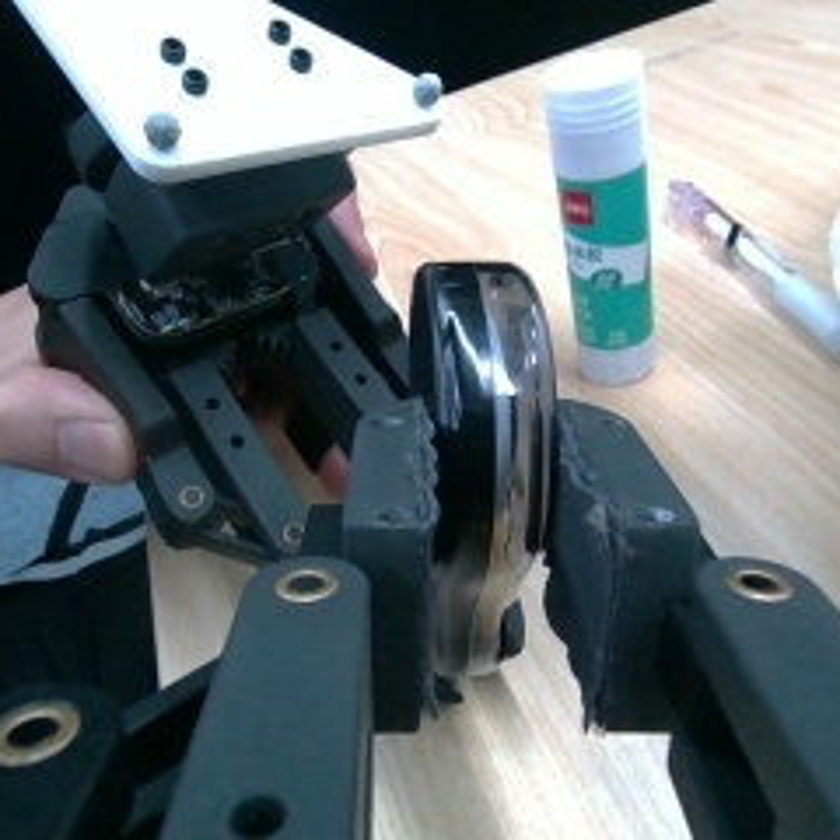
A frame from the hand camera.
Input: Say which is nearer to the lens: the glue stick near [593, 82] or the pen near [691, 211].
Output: glue stick
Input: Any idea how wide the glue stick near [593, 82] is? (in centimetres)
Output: 2.4
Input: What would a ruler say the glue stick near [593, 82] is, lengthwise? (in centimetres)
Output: 9.7
